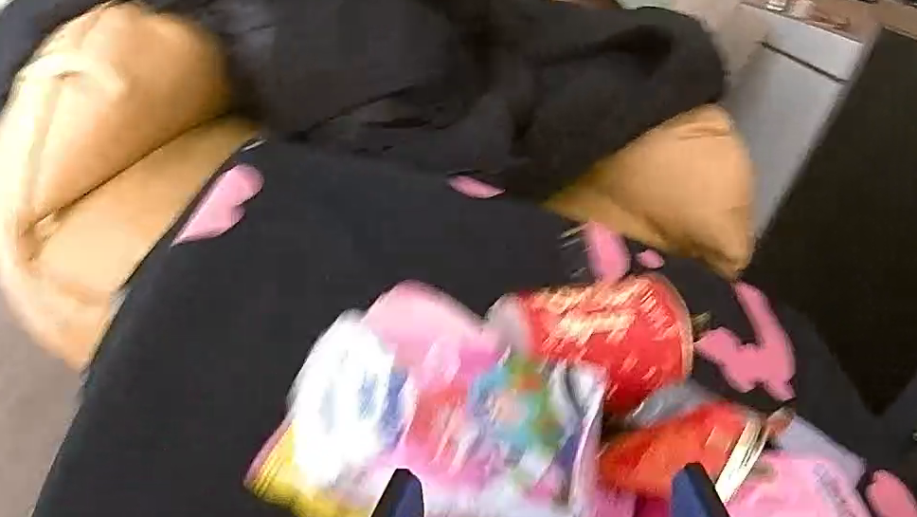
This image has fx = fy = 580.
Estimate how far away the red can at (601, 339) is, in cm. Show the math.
Actual size ≈ 6.5 cm
Endpoints: (591, 283), (616, 416)
Size in pixels = sqrt((616 - 591)^2 + (416 - 283)^2) = 135 px
Depth = focal length * actual size / size in pixels = 580 * 6.5 / 135 = 27.9 cm
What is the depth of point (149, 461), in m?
0.169
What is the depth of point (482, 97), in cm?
51.2
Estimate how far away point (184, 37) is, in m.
0.373
